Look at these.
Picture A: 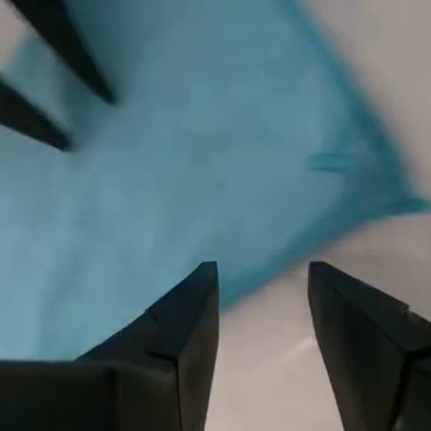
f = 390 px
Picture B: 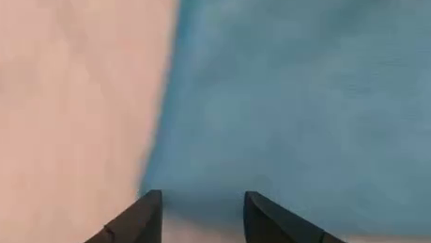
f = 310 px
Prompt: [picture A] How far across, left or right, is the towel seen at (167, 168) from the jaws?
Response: 4.0 cm to the left

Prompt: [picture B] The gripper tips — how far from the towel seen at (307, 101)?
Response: roughly 7.4 cm

